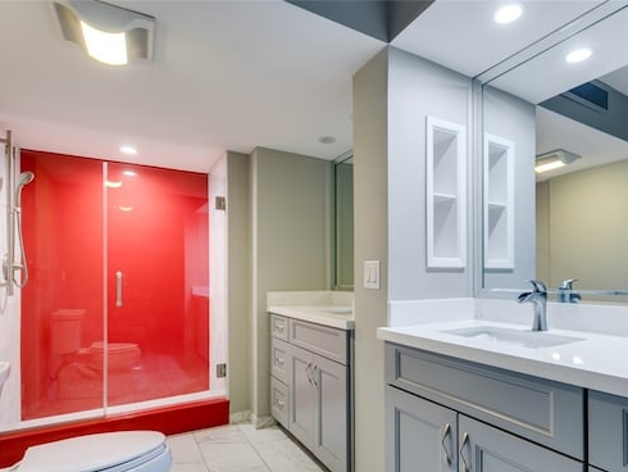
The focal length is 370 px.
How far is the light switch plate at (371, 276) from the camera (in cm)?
161.9
